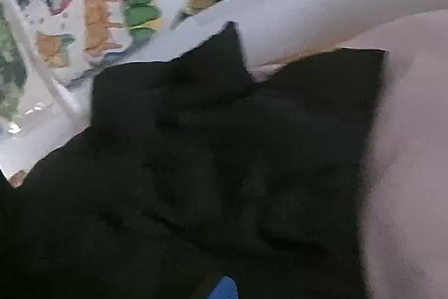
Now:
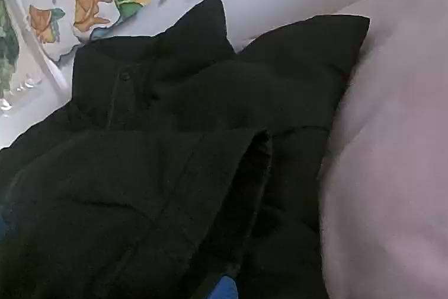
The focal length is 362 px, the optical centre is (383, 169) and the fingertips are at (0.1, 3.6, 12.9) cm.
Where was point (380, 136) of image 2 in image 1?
[408, 169]
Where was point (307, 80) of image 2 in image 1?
[336, 116]
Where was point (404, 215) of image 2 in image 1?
[430, 237]
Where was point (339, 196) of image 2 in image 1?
[375, 223]
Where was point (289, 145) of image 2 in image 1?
[326, 179]
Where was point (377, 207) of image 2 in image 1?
[408, 231]
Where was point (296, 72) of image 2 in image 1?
[326, 108]
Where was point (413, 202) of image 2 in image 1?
[440, 227]
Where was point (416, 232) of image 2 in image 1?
[441, 252]
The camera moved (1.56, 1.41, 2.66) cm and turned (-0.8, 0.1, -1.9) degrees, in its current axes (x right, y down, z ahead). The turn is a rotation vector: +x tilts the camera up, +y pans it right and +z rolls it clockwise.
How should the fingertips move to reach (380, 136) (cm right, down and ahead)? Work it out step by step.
Match in image 1: (408, 169)
Lens distortion: small
Corrected for the turn = (408, 169) rotated by (0.8, -0.1, 1.9) degrees = (407, 165)
Shift in y = 165 - 136 = 29 px
Pixels from centre = 165 - 169 = -4 px
Depth = (focal length * move down - pixels from centre * move ahead) / shift = (362 * 1.41 - (-4) * 2.66) / 29 = (510.42 - (-10.64)) / 29 = 521.06 / 29 = 18.0 cm
Right of the camera = (x - centre x) * depth / focal length = (380 - 383) * 18.0 / 362 = -0.1 cm
Down from the camera = (y - centre y) * depth / focal length = (136 - 169) * 18.0 / 362 = -1.6 cm
From the fingertips = (right, down, depth) - fingertips = (-0.1, -1.6, 18.0) - (0.1, 3.6, 12.9) = (-0.2, -5.2, 5.1) cm
Between the fingers? no
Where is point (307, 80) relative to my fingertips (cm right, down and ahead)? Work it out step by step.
Match in image 1: (336, 116)
Lens distortion: too large to triangulate
Depth: about 22.2 cm
Right of the camera: about -4.9 cm
Down from the camera: about -5.6 cm
From the fingertips = (right, down, depth) - fingertips = (-4.9, -5.6, 22.2) - (0.1, 3.6, 12.9) = (-5.0, -9.2, 9.3) cm
Between the fingers? no
